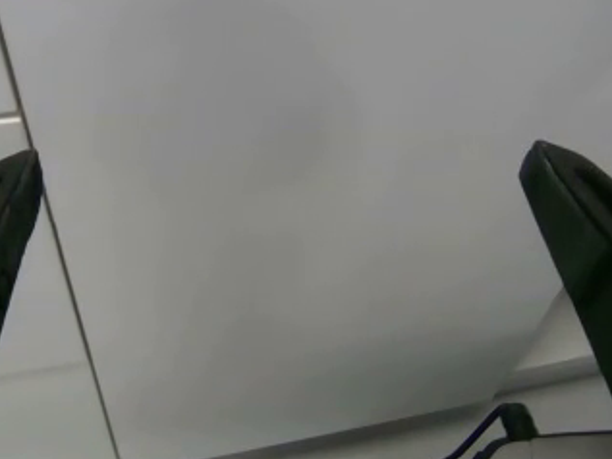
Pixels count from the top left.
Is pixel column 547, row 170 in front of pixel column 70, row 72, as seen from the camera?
yep
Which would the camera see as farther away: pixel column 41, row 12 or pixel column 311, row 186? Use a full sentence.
Comparing pixel column 41, row 12 with pixel column 311, row 186, the object at greater depth is pixel column 311, row 186.
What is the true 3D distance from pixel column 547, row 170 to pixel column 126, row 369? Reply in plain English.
Straight-line distance, pixel column 547, row 170 to pixel column 126, row 369: 36.4 cm.
